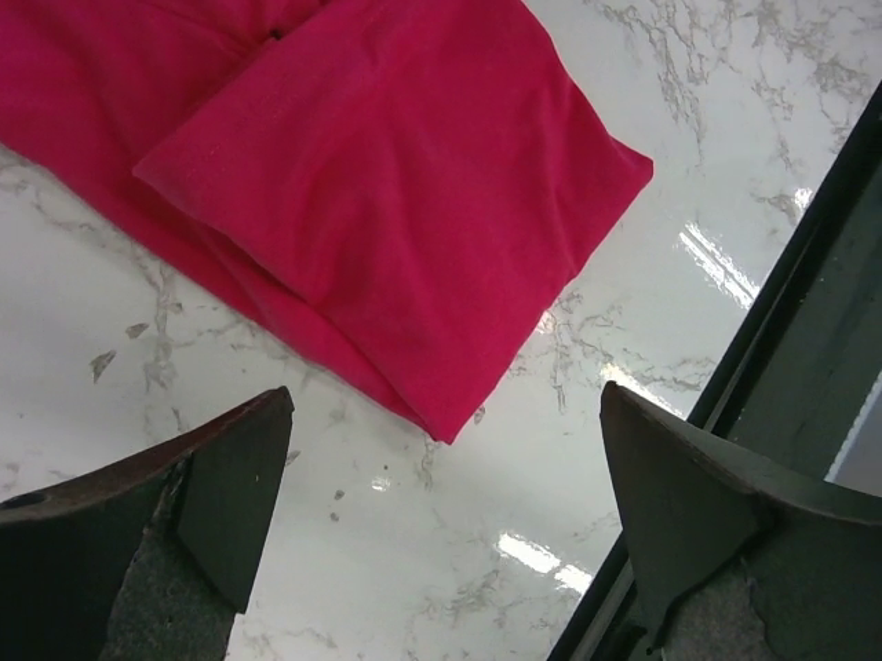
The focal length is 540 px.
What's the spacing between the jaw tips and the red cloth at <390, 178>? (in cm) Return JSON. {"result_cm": 13.2}
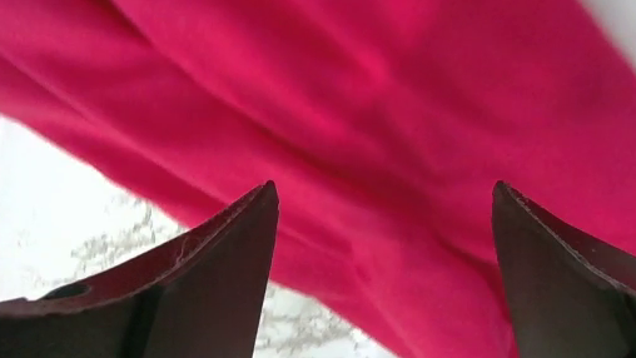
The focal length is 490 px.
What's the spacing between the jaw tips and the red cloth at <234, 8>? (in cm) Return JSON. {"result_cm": 8.2}
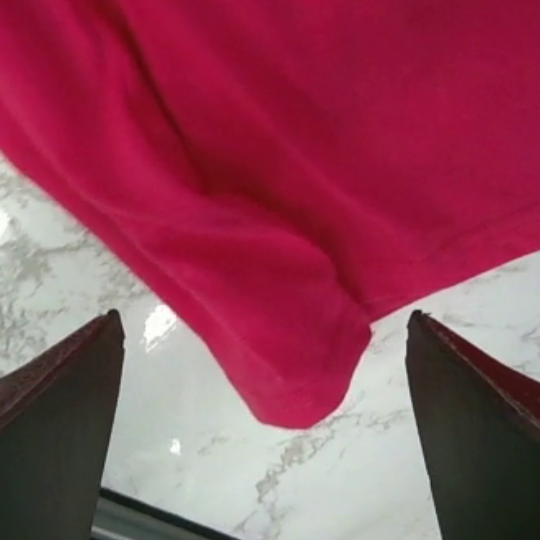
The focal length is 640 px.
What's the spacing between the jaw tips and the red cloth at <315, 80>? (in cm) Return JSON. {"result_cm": 8.5}
